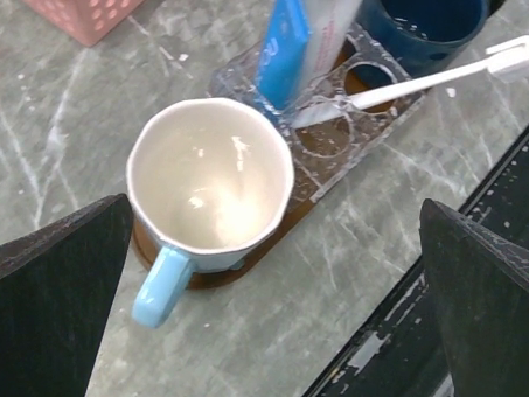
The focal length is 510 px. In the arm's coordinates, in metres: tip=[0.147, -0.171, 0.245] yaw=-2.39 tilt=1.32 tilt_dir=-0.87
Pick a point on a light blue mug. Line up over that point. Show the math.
Light blue mug: at (210, 173)
Spot straight below the gripper: (219, 308)
Gap right in the picture ≈ -0.016 m
Gap up in the picture ≈ 0.065 m
Picture right, in the arm's axes = (cos(yaw), sin(yaw)) = (cos(-2.39), sin(-2.39)) = (-0.731, -0.683)
Picture up, in the arm's axes = (-sin(yaw), cos(yaw)) = (0.683, -0.731)
Move = gap right × picture right + gap up × picture up = -0.016 × (-0.731, -0.683) + 0.065 × (0.683, -0.731) = (0.056, -0.037) m
New position = tip + move = (0.147, -0.171) + (0.056, -0.037) = (0.203, -0.208) m
Distance to move = √(0.056² + (-0.037)²) = 0.067 m
Lined up to begin with (within 0.02 m)? 0.067 ≥ 0.02, so no
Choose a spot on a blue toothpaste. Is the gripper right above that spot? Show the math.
Blue toothpaste: at (286, 36)
Spot straight below the gripper: (219, 308)
Gap right in the picture ≈ 0.015 m
Gap up in the picture ≈ 0.120 m
Picture right, in the arm's axes = (cos(yaw), sin(yaw)) = (cos(-2.39), sin(-2.39)) = (-0.731, -0.683)
Picture up, in the arm's axes = (-sin(yaw), cos(yaw)) = (0.683, -0.731)
Move = gap right × picture right + gap up × picture up = 0.015 × (-0.731, -0.683) + 0.120 × (0.683, -0.731) = (0.071, -0.098) m
New position = tip + move = (0.147, -0.171) + (0.071, -0.098) = (0.218, -0.269) m
Distance to move = √(0.071² + (-0.098)²) = 0.121 m
Lined up (within 0.02 m)? 0.121 ≥ 0.02, so no
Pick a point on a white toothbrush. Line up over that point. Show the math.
White toothbrush: at (516, 58)
Spot straight below the gripper: (219, 308)
Gap right in the picture ≈ 0.139 m
Gap up in the picture ≈ 0.114 m
Picture right, in the arm's axes = (cos(yaw), sin(yaw)) = (cos(-2.39), sin(-2.39)) = (-0.731, -0.683)
Picture up, in the arm's axes = (-sin(yaw), cos(yaw)) = (0.683, -0.731)
Move = gap right × picture right + gap up × picture up = 0.139 × (-0.731, -0.683) + 0.114 × (0.683, -0.731) = (-0.024, -0.178) m
New position = tip + move = (0.147, -0.171) + (-0.024, -0.178) = (0.123, -0.349) m
Distance to move = √((-0.024)² + (-0.178)²) = 0.180 m
Lined up to begin with (within 0.02 m)? 0.180 ≥ 0.02, so no
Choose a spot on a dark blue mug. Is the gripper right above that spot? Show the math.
Dark blue mug: at (427, 6)
Spot straight below the gripper: (219, 308)
Gap right in the picture ≈ 0.147 m
Gap up in the picture ≈ 0.236 m
Picture right, in the arm's axes = (cos(yaw), sin(yaw)) = (cos(-2.39), sin(-2.39)) = (-0.731, -0.683)
Picture up, in the arm's axes = (-sin(yaw), cos(yaw)) = (0.683, -0.731)
Move = gap right × picture right + gap up × picture up = 0.147 × (-0.731, -0.683) + 0.236 × (0.683, -0.731) = (0.054, -0.273) m
New position = tip + move = (0.147, -0.171) + (0.054, -0.273) = (0.201, -0.444) m
Distance to move = √(0.054² + (-0.273)²) = 0.278 m
Lined up (within 0.02 m)? 0.278 ≥ 0.02, so no
